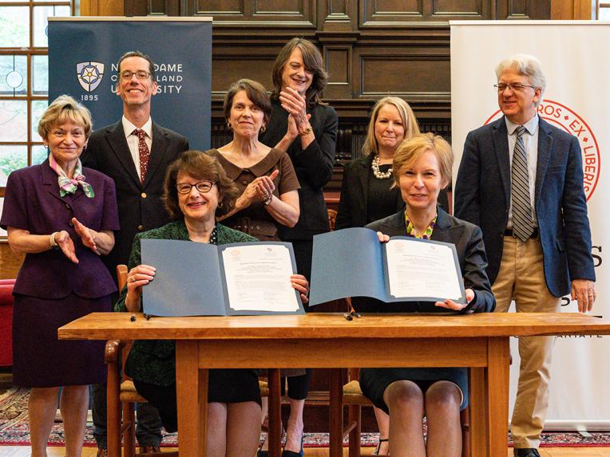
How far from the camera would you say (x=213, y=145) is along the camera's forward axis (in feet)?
19.1

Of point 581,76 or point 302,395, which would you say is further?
point 581,76

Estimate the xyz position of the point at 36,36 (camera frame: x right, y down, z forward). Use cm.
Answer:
(-217, -155, 637)

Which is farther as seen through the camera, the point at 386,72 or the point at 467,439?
the point at 386,72

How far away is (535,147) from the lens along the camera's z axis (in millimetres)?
3473

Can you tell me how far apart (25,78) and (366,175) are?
3.94 m

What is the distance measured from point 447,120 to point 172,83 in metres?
2.30

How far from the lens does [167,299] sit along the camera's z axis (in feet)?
7.39

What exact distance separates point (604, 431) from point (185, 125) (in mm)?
2737

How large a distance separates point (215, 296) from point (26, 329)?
1025 mm

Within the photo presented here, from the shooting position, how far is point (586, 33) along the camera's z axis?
13.7 feet

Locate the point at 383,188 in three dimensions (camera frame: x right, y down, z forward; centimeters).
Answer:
(34, -17, 343)

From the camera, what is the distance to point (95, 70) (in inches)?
167

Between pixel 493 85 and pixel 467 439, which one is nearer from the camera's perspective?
pixel 467 439

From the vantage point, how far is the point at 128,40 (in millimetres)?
4274

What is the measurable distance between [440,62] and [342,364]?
414 cm

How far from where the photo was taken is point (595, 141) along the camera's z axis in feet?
13.6

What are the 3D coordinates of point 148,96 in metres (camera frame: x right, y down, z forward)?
(-0.70, -0.59, 3.55)

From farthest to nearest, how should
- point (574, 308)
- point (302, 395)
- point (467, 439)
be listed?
point (574, 308)
point (302, 395)
point (467, 439)

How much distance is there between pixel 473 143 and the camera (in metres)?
3.55

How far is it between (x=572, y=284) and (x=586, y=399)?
110 centimetres

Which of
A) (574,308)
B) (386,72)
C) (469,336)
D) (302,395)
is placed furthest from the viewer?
(386,72)

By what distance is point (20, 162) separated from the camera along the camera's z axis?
6.34 m
